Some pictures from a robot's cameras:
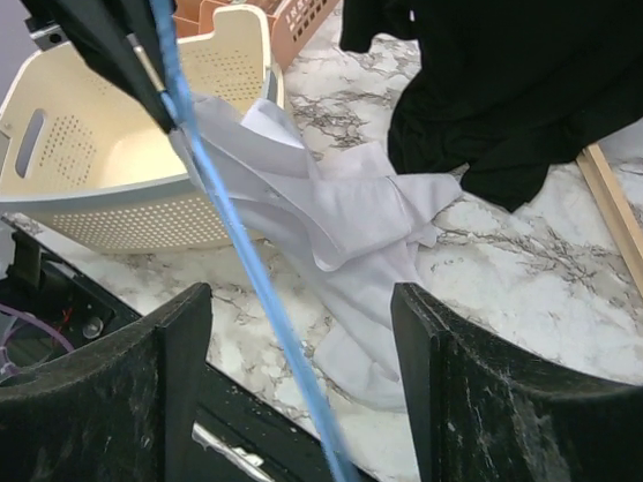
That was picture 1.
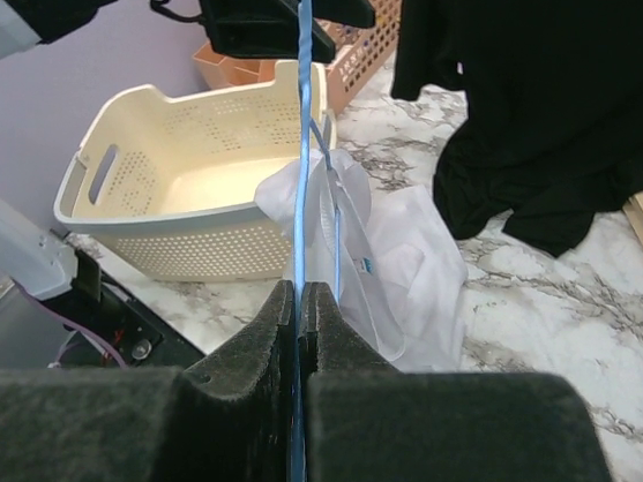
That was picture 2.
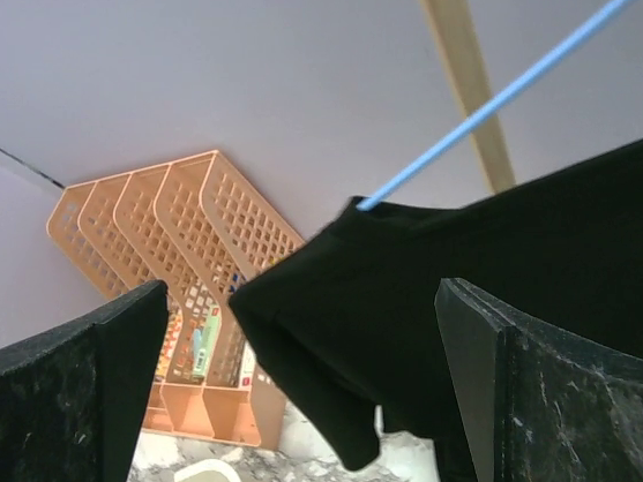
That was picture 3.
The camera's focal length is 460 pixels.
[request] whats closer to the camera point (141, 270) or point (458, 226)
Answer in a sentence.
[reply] It's point (458, 226).
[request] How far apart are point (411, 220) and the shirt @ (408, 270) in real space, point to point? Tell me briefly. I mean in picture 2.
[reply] About 0.090 meters apart.
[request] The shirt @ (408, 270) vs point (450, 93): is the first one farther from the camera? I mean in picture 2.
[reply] No.
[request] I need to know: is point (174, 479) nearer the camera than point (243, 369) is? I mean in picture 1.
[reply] Yes.
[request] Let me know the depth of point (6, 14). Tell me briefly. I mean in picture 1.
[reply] 0.703 meters from the camera.
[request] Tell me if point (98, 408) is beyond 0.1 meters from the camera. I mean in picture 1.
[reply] No.
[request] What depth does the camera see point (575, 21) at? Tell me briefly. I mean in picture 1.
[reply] Estimated at 0.469 meters.
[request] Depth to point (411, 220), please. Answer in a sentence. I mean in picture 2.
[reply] It's 0.677 meters away.
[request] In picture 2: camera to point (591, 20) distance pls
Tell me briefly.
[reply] Looks like 0.459 meters.
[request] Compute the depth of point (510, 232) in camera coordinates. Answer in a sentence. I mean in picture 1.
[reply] Its depth is about 0.578 meters.
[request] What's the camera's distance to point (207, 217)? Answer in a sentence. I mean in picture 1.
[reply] The camera is 0.565 meters from point (207, 217).
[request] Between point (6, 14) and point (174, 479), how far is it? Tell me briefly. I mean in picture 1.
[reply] Close to 0.859 meters.
